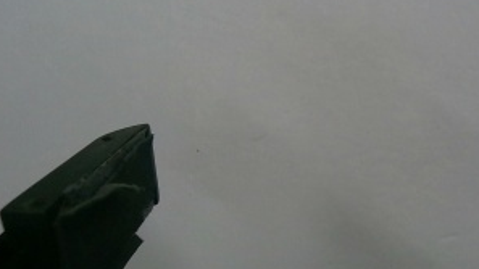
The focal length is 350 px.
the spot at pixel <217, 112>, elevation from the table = 0.0 cm.
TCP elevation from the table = 5.7 cm.
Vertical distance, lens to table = 16.1 cm.
